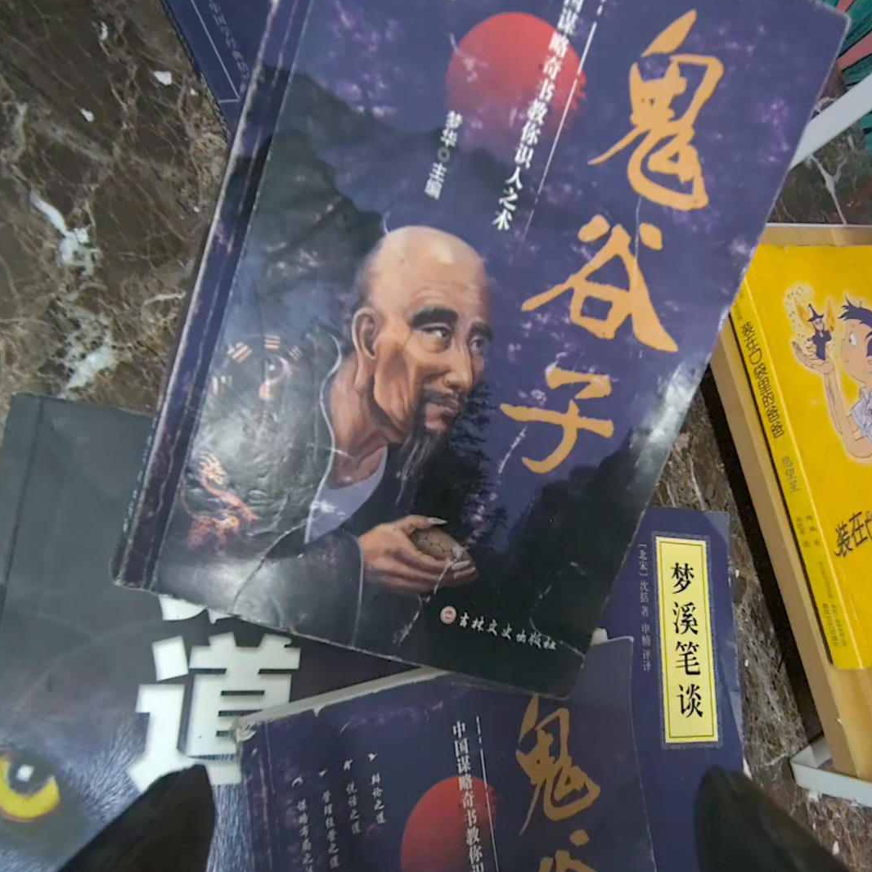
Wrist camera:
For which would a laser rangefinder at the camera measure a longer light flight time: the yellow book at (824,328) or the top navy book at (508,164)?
the yellow book

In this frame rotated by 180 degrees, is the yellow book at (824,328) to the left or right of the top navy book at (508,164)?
left

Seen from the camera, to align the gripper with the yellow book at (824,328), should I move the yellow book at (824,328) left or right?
left

